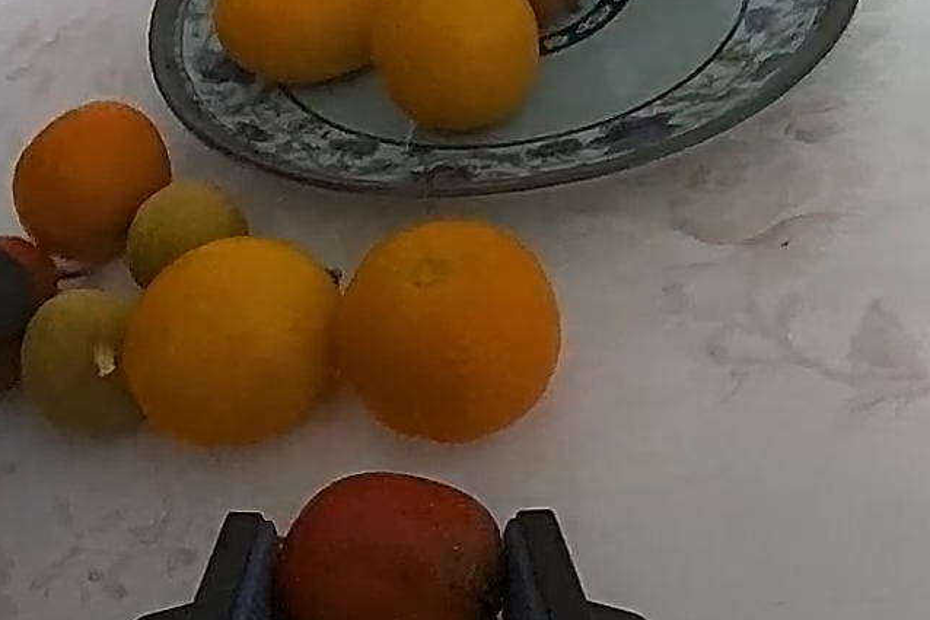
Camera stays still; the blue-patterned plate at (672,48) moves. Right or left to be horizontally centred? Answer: left
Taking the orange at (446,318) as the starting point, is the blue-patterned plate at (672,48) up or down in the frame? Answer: up
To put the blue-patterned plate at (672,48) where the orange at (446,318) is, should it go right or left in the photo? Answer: left
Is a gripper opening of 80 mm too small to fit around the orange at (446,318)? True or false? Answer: false
